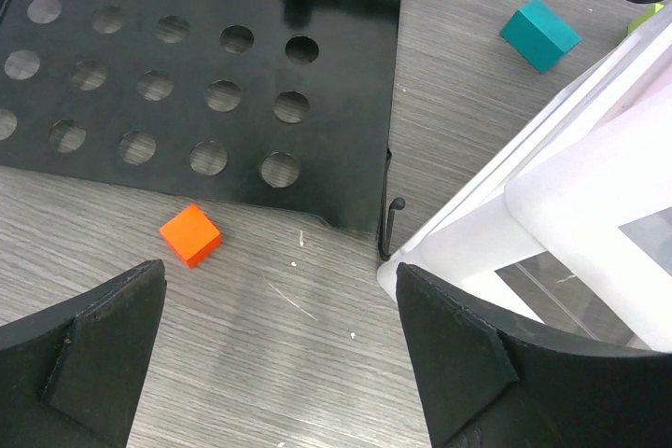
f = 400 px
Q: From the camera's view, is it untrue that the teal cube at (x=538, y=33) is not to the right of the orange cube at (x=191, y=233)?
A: Yes.
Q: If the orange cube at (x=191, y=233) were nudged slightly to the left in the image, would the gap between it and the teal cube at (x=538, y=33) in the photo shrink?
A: No.
